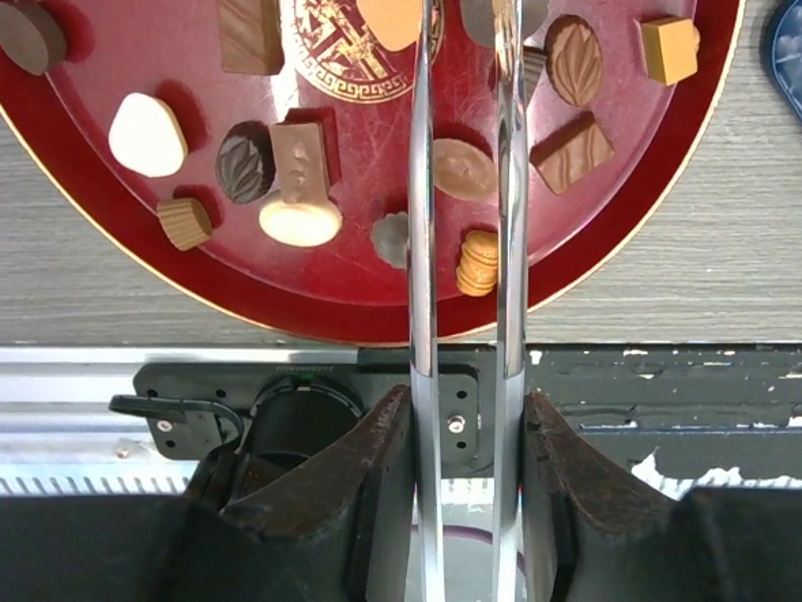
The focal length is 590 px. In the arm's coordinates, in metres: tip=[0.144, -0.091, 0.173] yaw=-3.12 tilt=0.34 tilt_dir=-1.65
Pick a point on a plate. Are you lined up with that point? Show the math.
Plate: pixel (323, 293)
Spot straight below the gripper: (456, 202)
Error right in the picture ≈ -0.072 m
Error up in the picture ≈ -0.052 m
Picture right, in the arm's axes = (cos(yaw), sin(yaw)) = (cos(-3.12), sin(-3.12)) = (-1.000, -0.022)
Picture up, in the arm's axes = (-sin(yaw), cos(yaw)) = (0.022, -1.000)
Move = error right × picture right + error up × picture up = -0.072 × (-1.000, -0.022) + (-0.052) × (0.022, -1.000) = (0.071, 0.054) m
New position = tip + move = (0.144, -0.091) + (0.071, 0.054) = (0.215, -0.037) m
Length of the move = √(0.071² + 0.054²) = 0.089 m
Lined up (within 0.02 m)? 0.089 ≥ 0.02, so no
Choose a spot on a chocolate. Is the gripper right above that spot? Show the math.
Chocolate: pixel (247, 170)
Spot straight below the gripper: (456, 202)
Error right in the picture ≈ -0.094 m
Error up in the picture ≈ 0.019 m
Picture right, in the arm's axes = (cos(yaw), sin(yaw)) = (cos(-3.12), sin(-3.12)) = (-1.000, -0.022)
Picture up, in the arm's axes = (-sin(yaw), cos(yaw)) = (0.022, -1.000)
Move = error right × picture right + error up × picture up = -0.094 × (-1.000, -0.022) + 0.019 × (0.022, -1.000) = (0.094, -0.017) m
New position = tip + move = (0.144, -0.091) + (0.094, -0.017) = (0.238, -0.108) m
Length of the move = √(0.094² + (-0.017)²) = 0.096 m
Lined up (within 0.02 m)? 0.096 ≥ 0.02, so no
